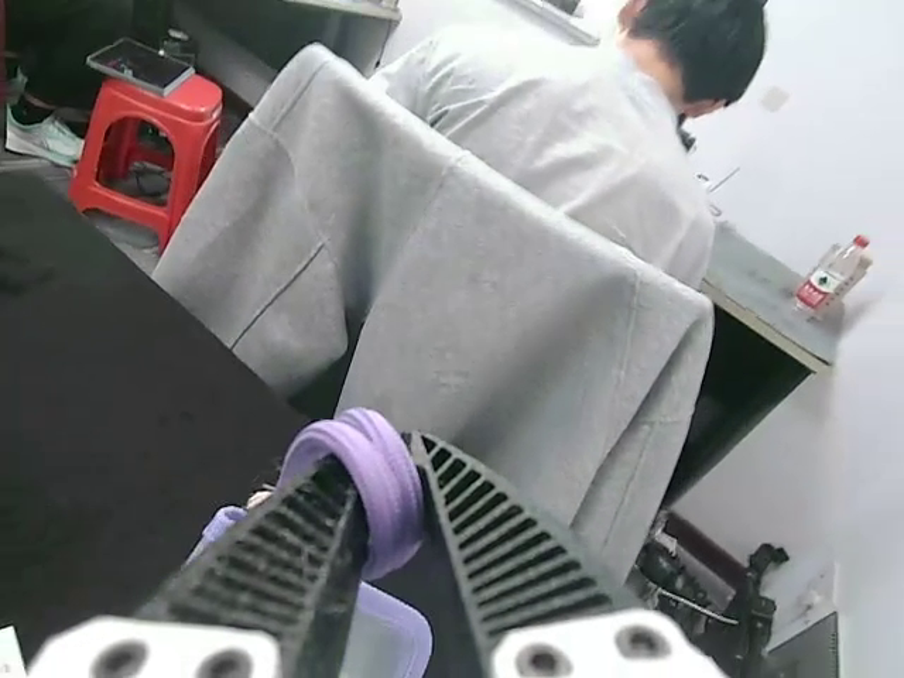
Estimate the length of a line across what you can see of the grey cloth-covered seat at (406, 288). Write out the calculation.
True span ≈ 52.7 cm
Edge pixels: (217, 164), (674, 464)
Span in the image = sqrt((674 - 217)^2 + (464 - 164)^2) = 547 px
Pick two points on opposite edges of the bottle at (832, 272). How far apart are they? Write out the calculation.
True span ≈ 8.0 cm
Edge pixels: (821, 263), (847, 284)
Span in the image = sqrt((847 - 821)^2 + (284 - 263)^2) = 33 px
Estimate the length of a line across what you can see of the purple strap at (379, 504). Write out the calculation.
True span ≈ 3.0 cm
Edge pixels: (309, 427), (418, 547)
Span in the image = sqrt((418 - 309)^2 + (547 - 427)^2) = 162 px
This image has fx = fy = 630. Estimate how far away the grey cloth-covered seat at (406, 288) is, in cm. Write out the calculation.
Depth = focal length * true span / span in the image = 630 * 52.7 / 547 = 60.7 cm
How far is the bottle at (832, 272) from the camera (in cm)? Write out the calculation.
Depth = focal length * true span / span in the image = 630 * 8.0 / 33 = 152.7 cm
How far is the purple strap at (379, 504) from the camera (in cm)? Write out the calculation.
Depth = focal length * true span / span in the image = 630 * 3.0 / 162 = 11.7 cm
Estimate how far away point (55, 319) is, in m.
0.49
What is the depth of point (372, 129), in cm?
56.2
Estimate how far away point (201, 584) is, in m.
0.08
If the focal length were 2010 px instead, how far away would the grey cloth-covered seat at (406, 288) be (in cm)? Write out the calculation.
Depth = focal length * true span / span in the image = 2010 * 52.7 / 547 = 193.7 cm
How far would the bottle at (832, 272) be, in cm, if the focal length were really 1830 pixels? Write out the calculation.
Depth = focal length * true span / span in the image = 1830 * 8.0 / 33 = 443.6 cm
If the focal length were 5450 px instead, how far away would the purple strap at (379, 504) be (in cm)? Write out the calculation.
Depth = focal length * true span / span in the image = 5450 * 3.0 / 162 = 100.9 cm
